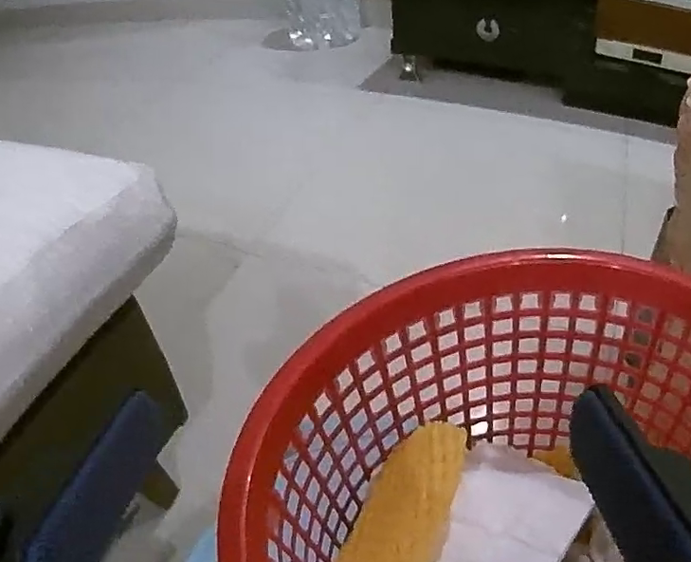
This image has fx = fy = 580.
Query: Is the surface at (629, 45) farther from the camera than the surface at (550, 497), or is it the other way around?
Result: the surface at (629, 45)
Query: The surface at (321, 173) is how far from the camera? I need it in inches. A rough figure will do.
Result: approximately 46 inches
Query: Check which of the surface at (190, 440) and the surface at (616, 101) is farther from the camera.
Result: the surface at (616, 101)
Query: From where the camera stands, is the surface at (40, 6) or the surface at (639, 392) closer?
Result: the surface at (639, 392)
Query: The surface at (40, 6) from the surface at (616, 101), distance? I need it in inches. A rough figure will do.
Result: approximately 103 inches
